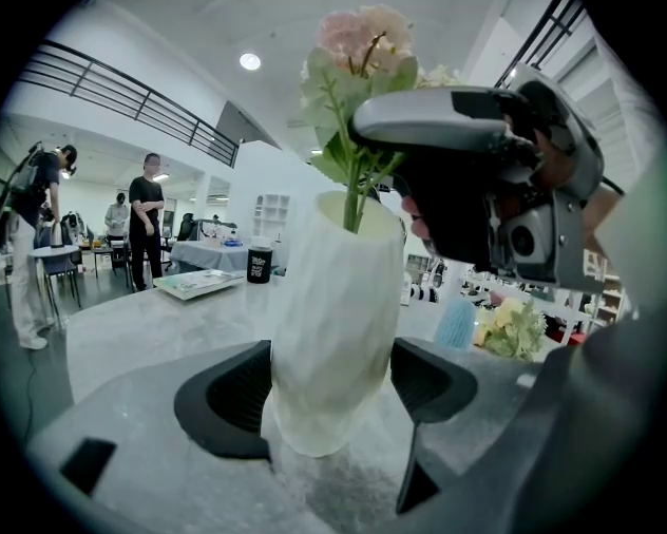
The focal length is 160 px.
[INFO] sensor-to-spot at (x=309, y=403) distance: 71mm.
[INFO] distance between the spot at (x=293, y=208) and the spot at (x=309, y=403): 3884mm.
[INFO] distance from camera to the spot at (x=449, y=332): 194mm.
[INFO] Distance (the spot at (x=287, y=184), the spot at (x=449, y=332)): 4168mm.
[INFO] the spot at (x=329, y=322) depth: 64mm.
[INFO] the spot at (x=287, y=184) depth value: 3542mm.
